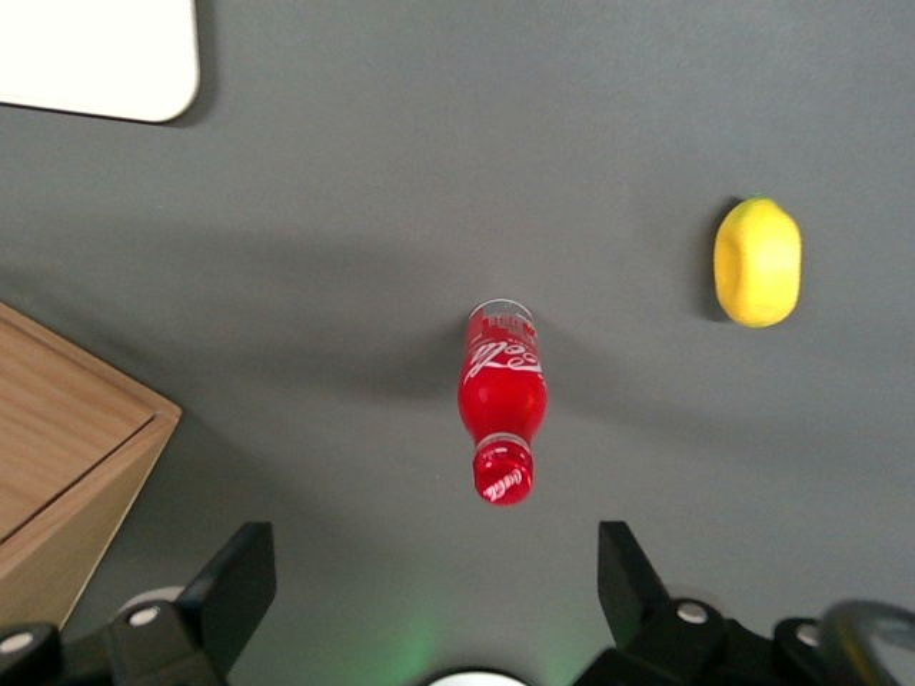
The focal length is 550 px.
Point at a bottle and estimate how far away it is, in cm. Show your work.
Location: (502, 398)
Edge pixels: (458, 403), (546, 403)
Apparent size = 546 - 458 = 88 px
Actual size: about 4.9 cm
Distance from the camera = focal length * actual size / apparent size = 550 * 4.9 / 88 = 30.6 cm
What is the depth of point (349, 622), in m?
0.546
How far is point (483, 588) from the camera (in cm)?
52.1
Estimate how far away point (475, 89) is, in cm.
35.5
